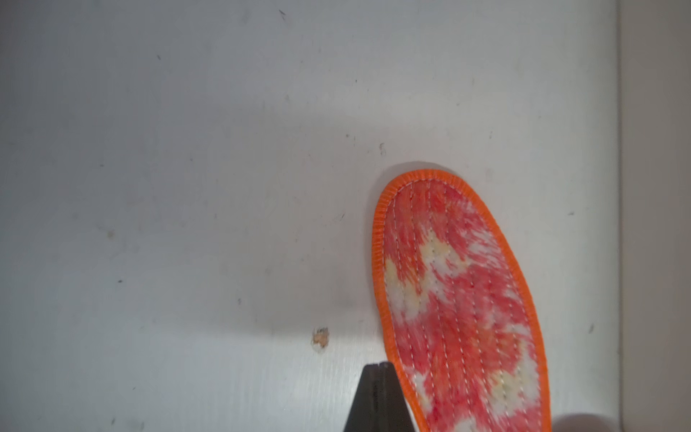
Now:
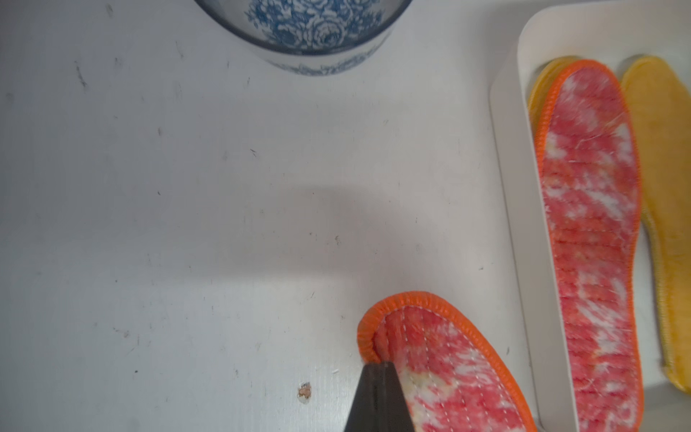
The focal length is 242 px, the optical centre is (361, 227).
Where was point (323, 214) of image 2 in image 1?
[366, 112]
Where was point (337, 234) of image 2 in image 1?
[383, 141]
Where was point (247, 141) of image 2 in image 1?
[275, 0]
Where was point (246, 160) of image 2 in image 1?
[271, 27]
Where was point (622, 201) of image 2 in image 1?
out of view
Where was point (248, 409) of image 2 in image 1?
[249, 348]
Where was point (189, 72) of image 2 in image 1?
out of view
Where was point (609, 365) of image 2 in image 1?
out of view
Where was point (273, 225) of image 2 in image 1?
[300, 120]
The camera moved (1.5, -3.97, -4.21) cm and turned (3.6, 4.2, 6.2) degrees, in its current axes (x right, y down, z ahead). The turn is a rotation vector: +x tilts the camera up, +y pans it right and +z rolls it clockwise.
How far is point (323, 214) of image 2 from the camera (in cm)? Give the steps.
Same point in image 1: (366, 112)
Lens distortion: small, but non-square pixels can throw off triangulation
Depth ≈ 17.2 cm
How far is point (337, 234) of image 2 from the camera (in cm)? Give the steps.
Same point in image 1: (383, 141)
Lens distortion: small
Corrected for the turn = (383, 141) rotated by (-3.6, -4.2, -6.2) degrees = (357, 157)
Disparity in y = 157 − 234 = -77 px
Pixels from centre = 157 − 227 = -70 px
Depth = (focal length × move down − pixels from centre × move ahead) / disparity = (242 × (-3.97) − (-70) × (-4.21)) / (-77) = (-960.74 − 294.7) / (-77) = -1255.44 / (-77) = 16.3 cm
